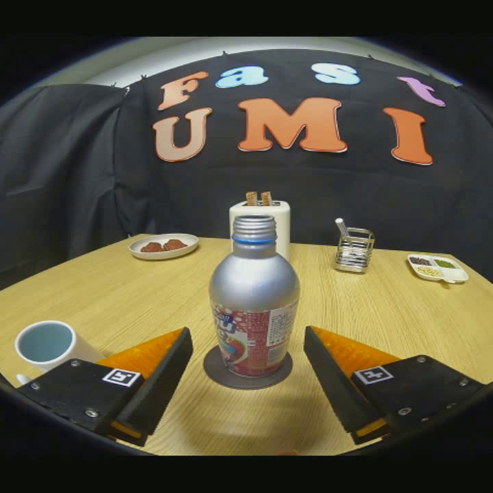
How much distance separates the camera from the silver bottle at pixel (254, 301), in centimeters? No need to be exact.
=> 15
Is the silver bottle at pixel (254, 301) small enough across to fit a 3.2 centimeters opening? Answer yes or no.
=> No.
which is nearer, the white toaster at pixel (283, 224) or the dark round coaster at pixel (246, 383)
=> dark round coaster
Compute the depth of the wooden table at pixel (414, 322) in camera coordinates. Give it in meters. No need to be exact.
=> 0.24
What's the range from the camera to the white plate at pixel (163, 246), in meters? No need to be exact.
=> 0.65
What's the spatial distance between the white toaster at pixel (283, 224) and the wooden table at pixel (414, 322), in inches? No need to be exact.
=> 13
